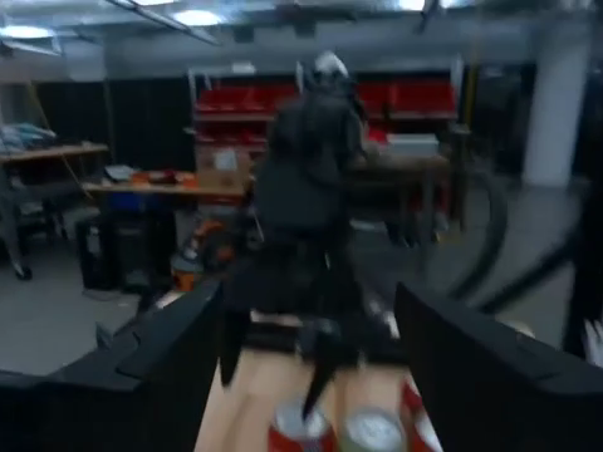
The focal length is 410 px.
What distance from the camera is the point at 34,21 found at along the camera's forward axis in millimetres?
4368

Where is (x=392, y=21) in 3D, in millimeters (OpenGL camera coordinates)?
(984, 2224, -4496)

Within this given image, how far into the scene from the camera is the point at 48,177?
3.473m

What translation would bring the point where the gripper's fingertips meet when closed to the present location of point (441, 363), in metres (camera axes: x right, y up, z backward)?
(0.025, -0.008, 0.025)

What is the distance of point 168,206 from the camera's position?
3141 mm

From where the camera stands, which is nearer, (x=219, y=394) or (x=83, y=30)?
(x=219, y=394)

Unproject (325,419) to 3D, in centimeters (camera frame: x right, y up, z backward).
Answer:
(2.3, -18.4, -38.4)

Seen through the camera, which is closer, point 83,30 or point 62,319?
point 62,319

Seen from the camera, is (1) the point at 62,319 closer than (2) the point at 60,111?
Yes

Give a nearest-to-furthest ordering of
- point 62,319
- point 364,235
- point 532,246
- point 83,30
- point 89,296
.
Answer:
point 62,319 → point 89,296 → point 364,235 → point 532,246 → point 83,30

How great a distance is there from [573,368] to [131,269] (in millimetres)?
3071

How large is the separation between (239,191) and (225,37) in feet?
8.627

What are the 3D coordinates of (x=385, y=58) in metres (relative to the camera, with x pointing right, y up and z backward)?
(0.921, 1.865, -4.592)

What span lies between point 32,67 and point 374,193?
13.611 feet

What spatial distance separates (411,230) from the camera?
3300 mm

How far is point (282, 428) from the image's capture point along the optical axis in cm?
36.8

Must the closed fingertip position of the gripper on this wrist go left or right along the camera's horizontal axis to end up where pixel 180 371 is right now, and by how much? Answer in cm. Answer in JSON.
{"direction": "left", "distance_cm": 2.4}

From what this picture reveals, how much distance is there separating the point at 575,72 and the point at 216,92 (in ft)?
13.103

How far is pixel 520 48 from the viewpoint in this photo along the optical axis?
463.3cm

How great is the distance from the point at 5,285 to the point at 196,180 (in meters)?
1.687

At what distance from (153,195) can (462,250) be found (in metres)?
2.637

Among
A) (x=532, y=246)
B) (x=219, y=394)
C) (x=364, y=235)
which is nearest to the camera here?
(x=219, y=394)

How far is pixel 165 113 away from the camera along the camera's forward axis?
4286 mm

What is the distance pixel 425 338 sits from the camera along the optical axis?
9.1 cm

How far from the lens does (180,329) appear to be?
73 millimetres

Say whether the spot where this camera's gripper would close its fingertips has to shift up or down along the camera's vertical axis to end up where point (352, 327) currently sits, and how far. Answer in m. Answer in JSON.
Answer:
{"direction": "down", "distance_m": 0.059}

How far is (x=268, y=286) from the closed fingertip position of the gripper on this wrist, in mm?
202
